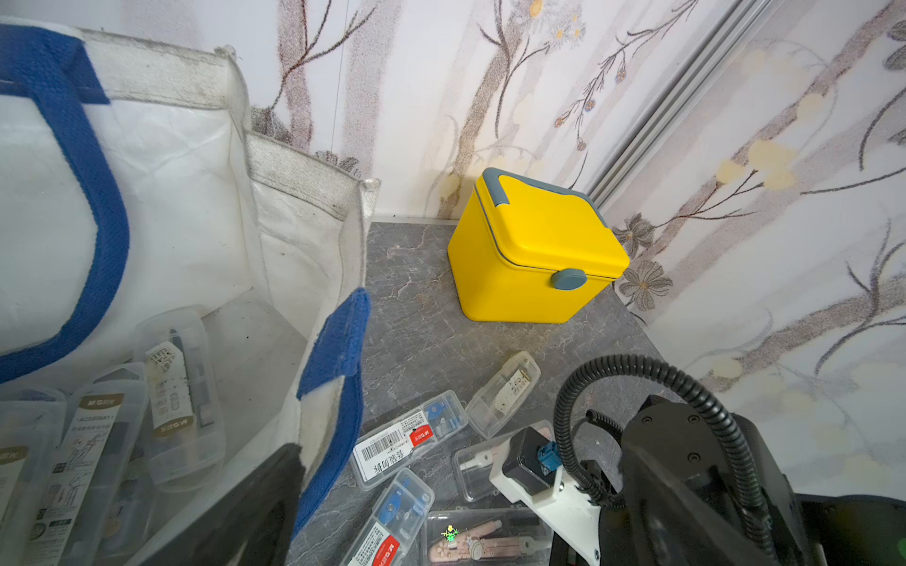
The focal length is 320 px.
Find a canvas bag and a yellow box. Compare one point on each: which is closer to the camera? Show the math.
Canvas bag: pixel (162, 211), depth ≈ 22.3 cm
Yellow box: pixel (536, 252), depth ≈ 36.2 cm
Depths: 22.3 < 36.2
Answer: canvas bag
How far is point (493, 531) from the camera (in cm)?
30.4
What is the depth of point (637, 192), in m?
0.688
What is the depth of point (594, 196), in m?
0.742
